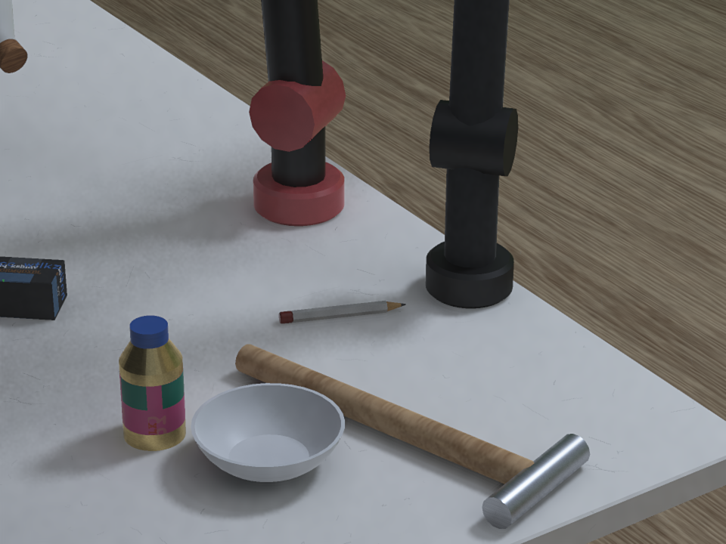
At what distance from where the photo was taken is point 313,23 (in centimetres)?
184.0

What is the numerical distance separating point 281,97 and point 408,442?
0.432 m

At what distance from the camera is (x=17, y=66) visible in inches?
75.91

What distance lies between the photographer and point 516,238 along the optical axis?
335.4 cm

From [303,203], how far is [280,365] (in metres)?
0.299

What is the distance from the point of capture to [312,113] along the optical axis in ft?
6.058

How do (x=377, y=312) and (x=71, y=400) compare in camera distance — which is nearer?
(x=71, y=400)

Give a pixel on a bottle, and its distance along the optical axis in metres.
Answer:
[152, 387], 1.534 metres

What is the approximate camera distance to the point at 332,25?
422.8 cm

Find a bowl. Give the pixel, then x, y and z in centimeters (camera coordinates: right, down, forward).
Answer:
(268, 431), at (-7.6, 12.8, 157.8)

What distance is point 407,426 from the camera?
1558mm

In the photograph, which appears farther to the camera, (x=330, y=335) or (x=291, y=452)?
(x=330, y=335)

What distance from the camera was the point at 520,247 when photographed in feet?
10.908

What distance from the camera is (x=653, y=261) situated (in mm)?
3283

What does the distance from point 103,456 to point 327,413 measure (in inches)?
7.12

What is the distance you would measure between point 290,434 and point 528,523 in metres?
0.216

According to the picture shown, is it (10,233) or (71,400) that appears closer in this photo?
(71,400)

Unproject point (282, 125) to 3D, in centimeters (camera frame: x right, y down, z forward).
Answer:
(-7.7, -14.0, 186.5)

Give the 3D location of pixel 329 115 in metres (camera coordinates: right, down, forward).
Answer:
(-0.032, -0.150, 1.885)
